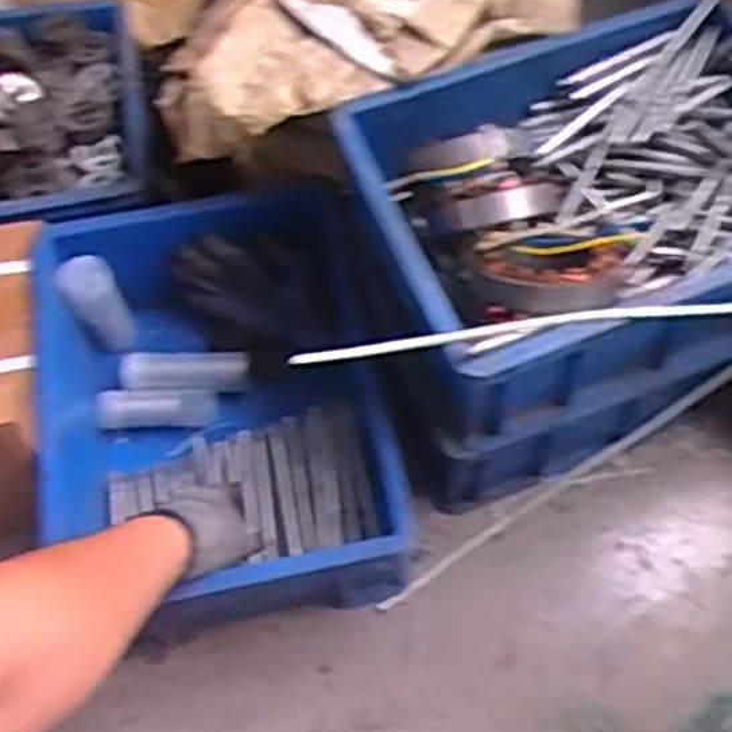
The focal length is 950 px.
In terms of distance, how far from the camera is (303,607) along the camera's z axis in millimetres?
895

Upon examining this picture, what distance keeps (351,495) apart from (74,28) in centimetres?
62.0

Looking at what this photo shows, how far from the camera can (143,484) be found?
95.6cm

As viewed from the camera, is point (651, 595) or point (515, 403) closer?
point (515, 403)

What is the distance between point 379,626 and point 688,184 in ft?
1.625

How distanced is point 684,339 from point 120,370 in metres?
0.558

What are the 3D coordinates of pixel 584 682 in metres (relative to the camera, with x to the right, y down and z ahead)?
(0.198, 0.287, 0.857)

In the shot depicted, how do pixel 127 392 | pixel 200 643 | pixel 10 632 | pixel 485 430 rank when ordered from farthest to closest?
1. pixel 127 392
2. pixel 200 643
3. pixel 485 430
4. pixel 10 632

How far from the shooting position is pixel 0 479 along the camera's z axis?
857 millimetres

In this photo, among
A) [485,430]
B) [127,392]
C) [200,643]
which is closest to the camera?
[485,430]

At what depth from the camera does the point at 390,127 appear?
855 mm

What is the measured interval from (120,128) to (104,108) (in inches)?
1.10

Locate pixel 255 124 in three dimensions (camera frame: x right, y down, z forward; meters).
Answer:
(-0.097, -0.213, 0.843)

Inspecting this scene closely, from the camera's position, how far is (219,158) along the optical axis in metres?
0.896

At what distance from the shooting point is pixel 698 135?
857mm

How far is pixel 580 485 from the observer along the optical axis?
94.6cm

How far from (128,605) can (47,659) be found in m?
0.088

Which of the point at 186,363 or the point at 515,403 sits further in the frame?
the point at 186,363

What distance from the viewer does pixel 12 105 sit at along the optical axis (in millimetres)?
983

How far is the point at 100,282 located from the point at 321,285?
0.720 feet

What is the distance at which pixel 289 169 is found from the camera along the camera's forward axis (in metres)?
0.939

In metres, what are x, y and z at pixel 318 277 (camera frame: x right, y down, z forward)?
(-0.048, -0.092, 0.984)

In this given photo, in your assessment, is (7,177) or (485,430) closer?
(485,430)
